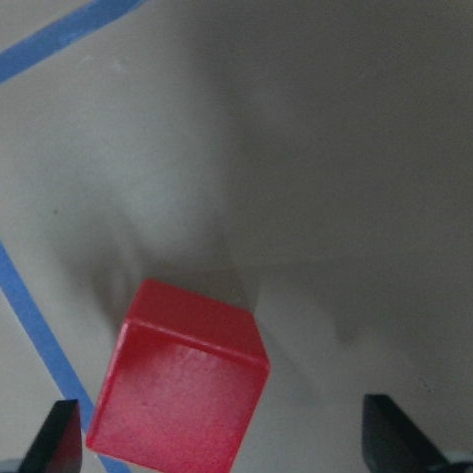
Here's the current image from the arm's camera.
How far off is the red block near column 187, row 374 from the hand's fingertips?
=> approx 1 in
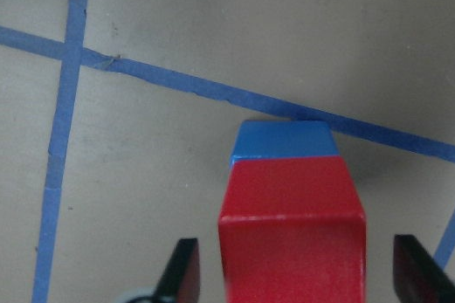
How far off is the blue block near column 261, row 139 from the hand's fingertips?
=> approx 2 in
